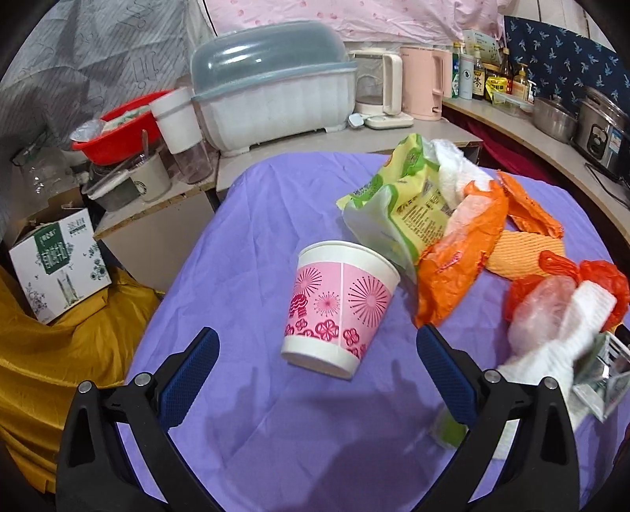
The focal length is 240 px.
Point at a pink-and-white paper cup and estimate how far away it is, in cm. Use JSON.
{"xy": [341, 307], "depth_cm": 14.8}
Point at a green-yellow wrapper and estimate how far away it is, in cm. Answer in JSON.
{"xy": [398, 201], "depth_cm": 17.4}
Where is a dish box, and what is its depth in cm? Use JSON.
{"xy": [272, 91], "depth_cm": 42.5}
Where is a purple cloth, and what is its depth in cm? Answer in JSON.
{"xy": [276, 414], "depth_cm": 14.8}
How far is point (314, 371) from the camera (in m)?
0.167
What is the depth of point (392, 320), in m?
0.189
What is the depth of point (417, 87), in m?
0.547
